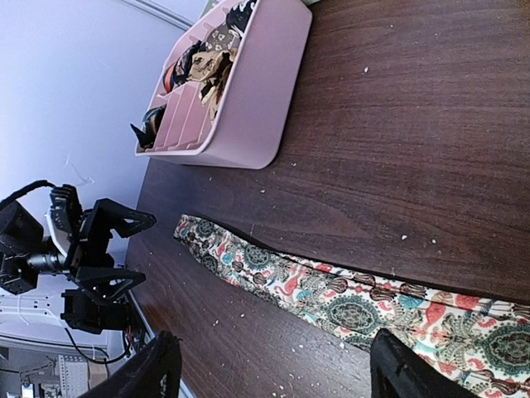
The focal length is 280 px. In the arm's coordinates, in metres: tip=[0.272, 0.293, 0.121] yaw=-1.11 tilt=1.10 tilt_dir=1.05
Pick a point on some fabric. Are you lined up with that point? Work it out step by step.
Fabric: at (474, 339)
Spot straight below the gripper: (396, 324)
Offset right in the image ≈ 0.052 m
Offset up in the image ≈ -0.015 m
Image right, in the arm's axes = (cos(yaw), sin(yaw)) = (cos(-1.11), sin(-1.11)) = (0.445, -0.896)
Image up, in the arm's axes = (-sin(yaw), cos(yaw)) = (0.896, 0.445)
Move = offset right × image right + offset up × image up = 0.052 × (0.445, -0.896) + (-0.015) × (0.896, 0.445) = (0.010, -0.053) m
New position = tip + move = (0.272, 0.293) + (0.010, -0.053) = (0.282, 0.240) m
Length of the move = √(0.010² + (-0.053)²) = 0.054 m
Lined up (within 0.02 m)? 0.054 ≥ 0.02, so no
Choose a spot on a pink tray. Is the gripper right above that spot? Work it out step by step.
Pink tray: at (243, 137)
Spot straight below the gripper: (396, 324)
Offset right in the image ≈ -0.091 m
Offset up in the image ≈ 0.166 m
Image right, in the arm's axes = (cos(yaw), sin(yaw)) = (cos(-1.11), sin(-1.11)) = (0.445, -0.896)
Image up, in the arm's axes = (-sin(yaw), cos(yaw)) = (0.896, 0.445)
Move = offset right × image right + offset up × image up = -0.091 × (0.445, -0.896) + 0.166 × (0.896, 0.445) = (0.108, 0.155) m
New position = tip + move = (0.272, 0.293) + (0.108, 0.155) = (0.380, 0.448) m
Length of the move = √(0.108² + 0.155²) = 0.189 m
Lined up (within 0.02 m)? 0.189 ≥ 0.02, so no
